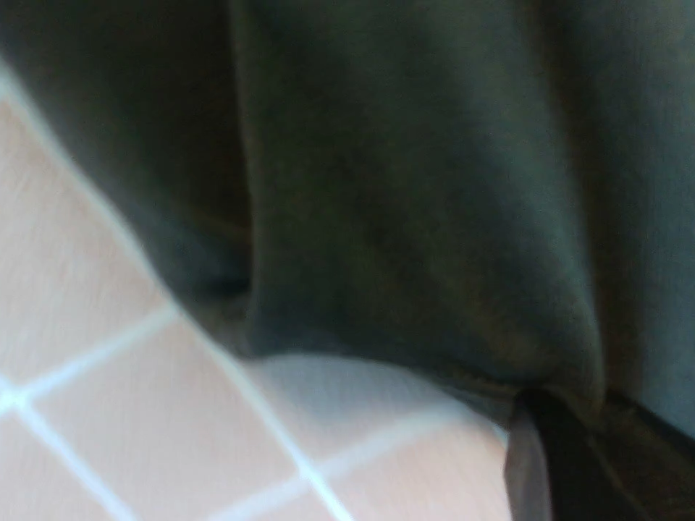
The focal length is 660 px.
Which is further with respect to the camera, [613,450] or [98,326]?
[98,326]

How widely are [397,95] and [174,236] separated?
48 millimetres

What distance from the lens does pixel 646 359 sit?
12.5cm

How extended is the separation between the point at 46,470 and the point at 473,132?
0.112 meters

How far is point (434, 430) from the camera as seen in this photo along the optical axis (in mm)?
143

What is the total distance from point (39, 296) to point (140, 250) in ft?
0.072

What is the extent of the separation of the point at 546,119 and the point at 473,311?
36 millimetres

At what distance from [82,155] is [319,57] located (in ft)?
0.150

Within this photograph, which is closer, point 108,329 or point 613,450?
point 613,450

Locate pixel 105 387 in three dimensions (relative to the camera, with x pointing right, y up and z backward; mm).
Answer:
(-50, -26, -133)

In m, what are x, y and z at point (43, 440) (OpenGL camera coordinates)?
(-0.064, -0.038, -0.137)

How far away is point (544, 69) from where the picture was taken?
0.110m

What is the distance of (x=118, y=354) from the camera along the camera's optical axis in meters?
0.131

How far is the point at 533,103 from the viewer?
11.1cm

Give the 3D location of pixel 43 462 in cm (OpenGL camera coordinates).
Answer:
(-6.5, -4.3, -13.9)

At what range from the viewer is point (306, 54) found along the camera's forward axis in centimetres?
11.0

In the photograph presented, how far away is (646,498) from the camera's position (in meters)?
0.088

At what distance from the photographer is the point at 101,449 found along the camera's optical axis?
0.454ft

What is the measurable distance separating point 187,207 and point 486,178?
0.053 m

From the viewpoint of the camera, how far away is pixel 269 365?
135 millimetres

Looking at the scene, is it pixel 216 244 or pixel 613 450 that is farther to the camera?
pixel 216 244
